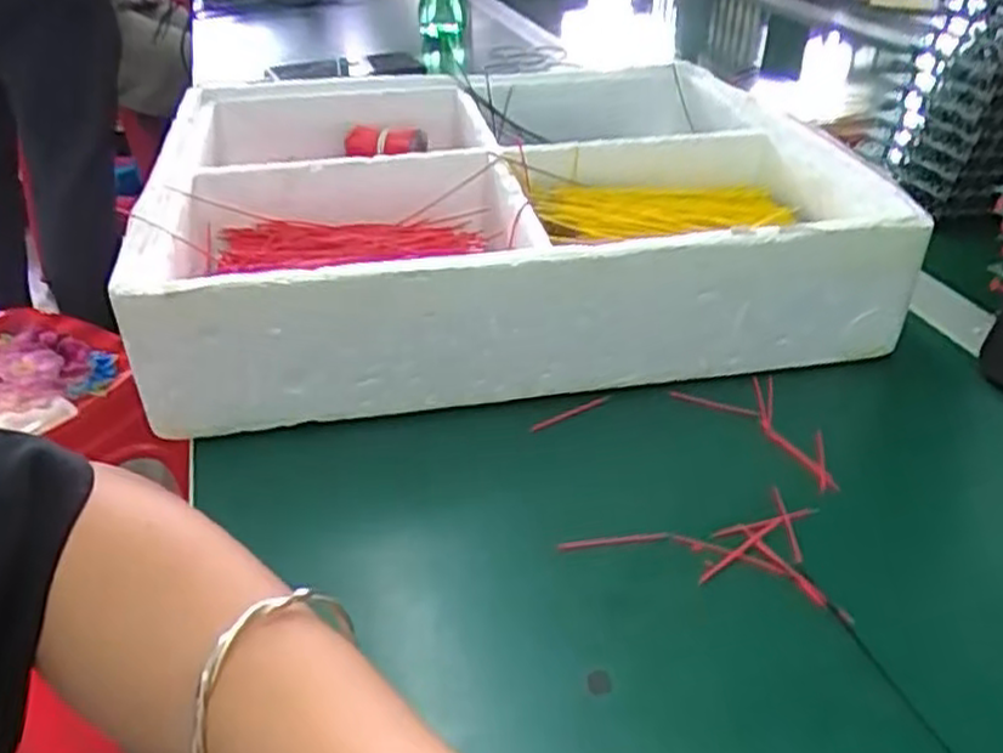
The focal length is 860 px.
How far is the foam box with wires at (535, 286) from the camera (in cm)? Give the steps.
Endpoints: (114, 308), (929, 216)
Real span ≈ 51.6 cm
Apparent span = √((929 − 114)² + (308 − 216)²) = 820 px
Distance = focal length × real span ÷ apparent span = 860 × 51.6 ÷ 820 = 54.1 cm
